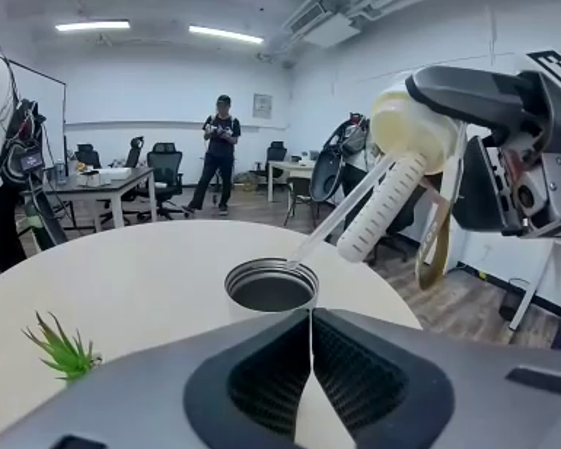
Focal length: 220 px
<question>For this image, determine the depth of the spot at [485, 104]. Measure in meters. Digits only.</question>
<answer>0.091</answer>
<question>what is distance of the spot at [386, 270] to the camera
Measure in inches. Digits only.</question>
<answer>75.5</answer>
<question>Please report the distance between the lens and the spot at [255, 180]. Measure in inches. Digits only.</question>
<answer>183.9</answer>
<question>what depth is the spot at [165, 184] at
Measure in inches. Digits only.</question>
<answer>107.3</answer>
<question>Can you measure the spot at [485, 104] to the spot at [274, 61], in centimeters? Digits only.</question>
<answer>558.0</answer>
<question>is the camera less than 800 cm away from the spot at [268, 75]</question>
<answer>Yep.</answer>
